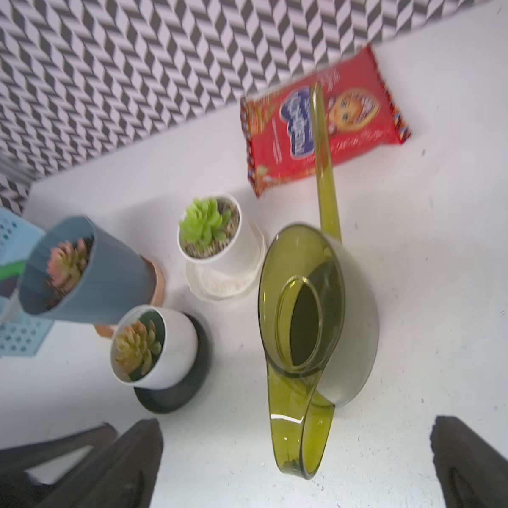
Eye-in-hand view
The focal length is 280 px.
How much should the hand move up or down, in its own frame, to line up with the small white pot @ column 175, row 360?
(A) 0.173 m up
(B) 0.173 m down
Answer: B
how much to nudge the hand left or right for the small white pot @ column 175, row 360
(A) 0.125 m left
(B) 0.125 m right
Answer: A
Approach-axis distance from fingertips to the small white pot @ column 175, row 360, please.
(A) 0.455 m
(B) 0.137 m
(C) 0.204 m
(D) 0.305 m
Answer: C
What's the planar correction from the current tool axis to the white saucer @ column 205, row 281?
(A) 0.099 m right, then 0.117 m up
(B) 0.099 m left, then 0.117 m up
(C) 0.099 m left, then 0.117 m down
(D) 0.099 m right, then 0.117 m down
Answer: C
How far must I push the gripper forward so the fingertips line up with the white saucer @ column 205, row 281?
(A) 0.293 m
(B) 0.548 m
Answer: A
